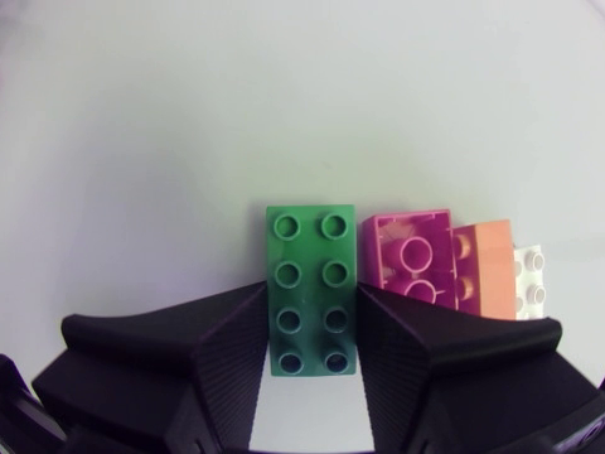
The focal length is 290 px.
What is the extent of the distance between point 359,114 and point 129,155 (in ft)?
0.380

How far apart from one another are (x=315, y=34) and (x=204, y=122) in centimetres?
7.6

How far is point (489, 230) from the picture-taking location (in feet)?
0.294

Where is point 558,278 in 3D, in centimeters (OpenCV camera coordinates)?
(15.2, 3.3, 11.8)

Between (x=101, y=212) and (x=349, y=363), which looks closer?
(x=349, y=363)

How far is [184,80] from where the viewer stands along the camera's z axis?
126 mm

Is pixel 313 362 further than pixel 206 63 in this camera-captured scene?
No

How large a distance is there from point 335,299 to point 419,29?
0.157m

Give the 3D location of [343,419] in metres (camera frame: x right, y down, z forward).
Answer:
(0.018, 0.091, 0.112)

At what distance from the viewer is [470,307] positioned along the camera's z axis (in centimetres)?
9.2

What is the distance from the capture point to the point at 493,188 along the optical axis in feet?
0.402

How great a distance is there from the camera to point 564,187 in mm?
123

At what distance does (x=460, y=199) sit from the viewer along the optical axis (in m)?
0.122

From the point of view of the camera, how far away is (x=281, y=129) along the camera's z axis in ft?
0.407

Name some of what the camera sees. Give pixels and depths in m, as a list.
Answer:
- green brick (311, 254): 0.100 m

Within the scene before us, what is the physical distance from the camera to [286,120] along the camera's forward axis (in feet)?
0.408

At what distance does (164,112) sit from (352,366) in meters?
0.143

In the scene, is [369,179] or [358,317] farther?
[369,179]
